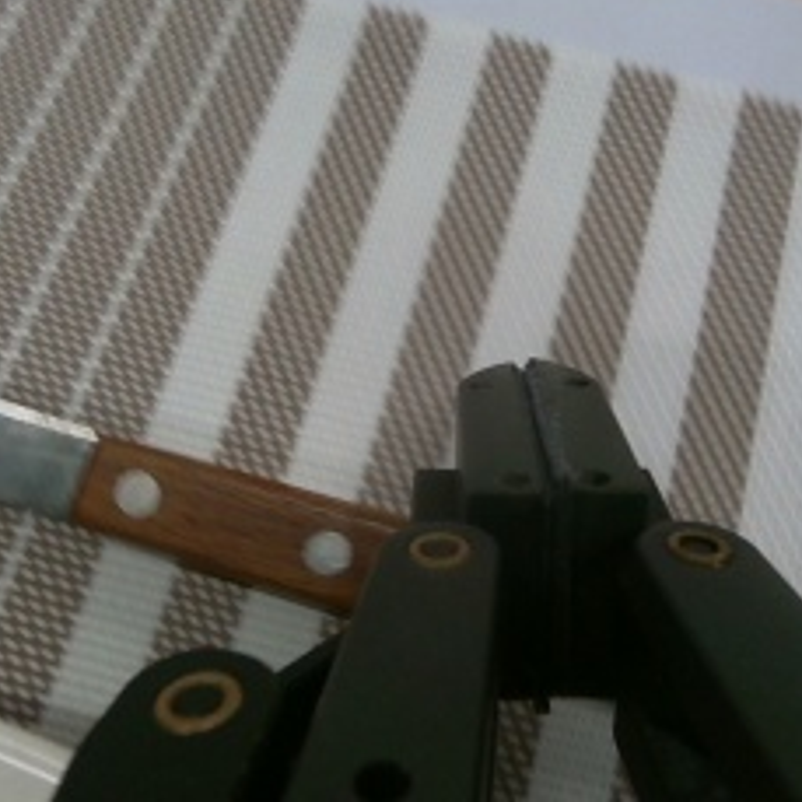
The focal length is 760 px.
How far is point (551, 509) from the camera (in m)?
0.075
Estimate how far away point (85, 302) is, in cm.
12.0
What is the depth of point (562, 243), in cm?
12.5
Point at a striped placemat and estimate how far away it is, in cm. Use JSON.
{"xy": [796, 260], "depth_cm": 12.5}
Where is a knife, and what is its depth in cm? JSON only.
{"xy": [57, 471], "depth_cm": 11.1}
